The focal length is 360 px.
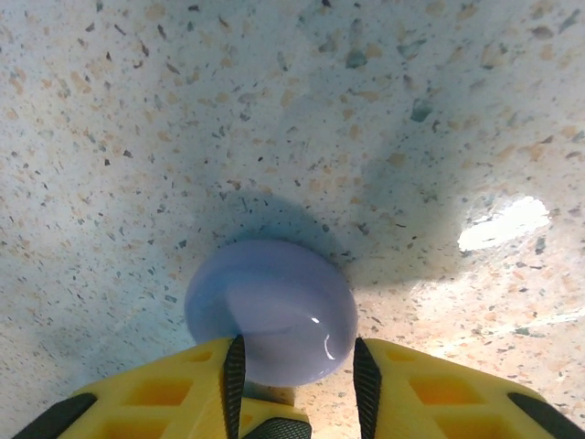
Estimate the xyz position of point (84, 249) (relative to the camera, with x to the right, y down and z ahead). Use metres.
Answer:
(-0.074, 0.009, 0.126)

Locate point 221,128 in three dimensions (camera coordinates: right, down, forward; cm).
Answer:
(-1.8, -2.3, 8.8)

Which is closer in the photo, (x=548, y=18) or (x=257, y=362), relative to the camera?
(x=548, y=18)

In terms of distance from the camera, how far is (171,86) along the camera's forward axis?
3.35 inches

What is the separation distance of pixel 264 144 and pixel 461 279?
0.203 feet

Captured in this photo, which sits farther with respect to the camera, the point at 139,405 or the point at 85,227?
the point at 85,227

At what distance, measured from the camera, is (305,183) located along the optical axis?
9.0cm

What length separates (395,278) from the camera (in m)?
0.10

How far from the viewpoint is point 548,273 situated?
0.284 ft

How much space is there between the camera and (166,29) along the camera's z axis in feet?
0.26

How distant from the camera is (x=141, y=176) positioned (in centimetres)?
10.2

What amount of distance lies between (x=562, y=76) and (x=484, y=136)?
0.052 ft

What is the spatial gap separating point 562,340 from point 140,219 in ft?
0.41

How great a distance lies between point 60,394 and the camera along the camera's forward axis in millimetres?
203

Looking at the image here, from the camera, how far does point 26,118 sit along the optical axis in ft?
0.33

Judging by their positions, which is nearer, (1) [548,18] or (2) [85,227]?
(1) [548,18]

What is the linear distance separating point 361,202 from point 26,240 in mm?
125

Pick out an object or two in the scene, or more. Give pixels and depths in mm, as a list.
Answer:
- speckled table [303,110]: 80 mm
- lilac case [271,309]: 87 mm
